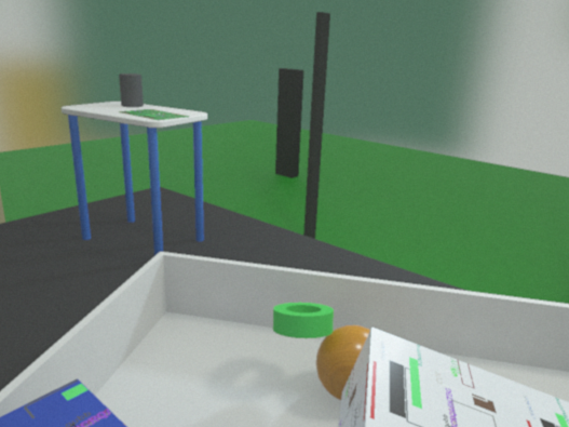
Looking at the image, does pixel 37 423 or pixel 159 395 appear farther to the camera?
pixel 159 395

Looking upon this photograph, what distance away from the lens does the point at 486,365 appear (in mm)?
461

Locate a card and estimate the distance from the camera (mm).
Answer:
(153, 114), 636 mm

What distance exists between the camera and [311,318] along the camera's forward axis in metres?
0.389

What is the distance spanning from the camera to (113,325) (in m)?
0.427

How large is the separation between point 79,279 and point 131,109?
246 mm

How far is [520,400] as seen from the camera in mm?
310

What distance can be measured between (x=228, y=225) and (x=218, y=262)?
30.6 centimetres

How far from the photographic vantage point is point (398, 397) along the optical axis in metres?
0.278

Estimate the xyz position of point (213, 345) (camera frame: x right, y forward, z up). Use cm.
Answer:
(-7.3, 48.0, -13.6)

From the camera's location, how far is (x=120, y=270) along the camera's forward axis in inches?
24.92

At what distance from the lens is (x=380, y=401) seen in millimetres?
270

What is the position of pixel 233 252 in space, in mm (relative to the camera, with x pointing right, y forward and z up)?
(-76, 701, -59)

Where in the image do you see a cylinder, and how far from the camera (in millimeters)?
(131,90), 680 millimeters

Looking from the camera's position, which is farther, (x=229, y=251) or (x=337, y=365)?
(x=229, y=251)

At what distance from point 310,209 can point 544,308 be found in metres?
1.925

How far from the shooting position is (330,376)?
38.6 cm

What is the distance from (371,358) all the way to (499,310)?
21.3 cm

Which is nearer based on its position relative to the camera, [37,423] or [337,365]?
[37,423]
